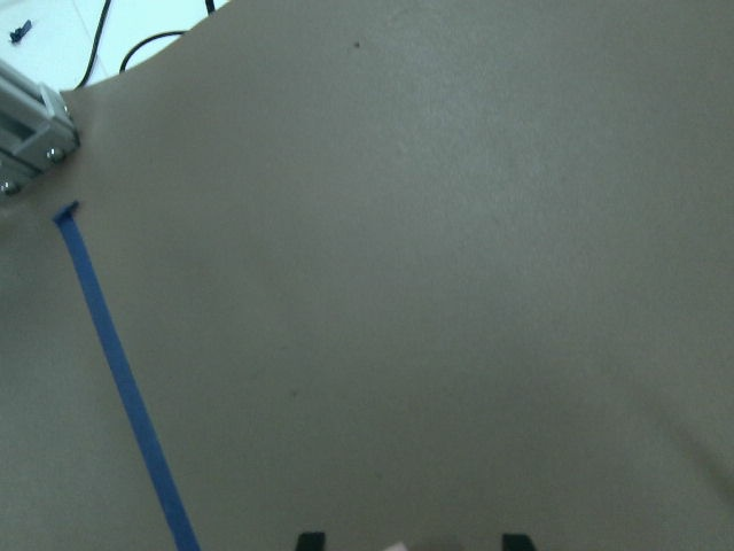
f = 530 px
Say the depth of the point at x=190, y=123.
=> 29.4cm.
Please give distance of the point at x=346, y=349 from the point at x=393, y=437.
=> 4.3cm.
Which of the point at x=686, y=300 and the point at x=502, y=160 is at the greater distance from the camera?
=> The point at x=502, y=160.
Is the point at x=270, y=338 at less than 30cm from the camera?
=> Yes.
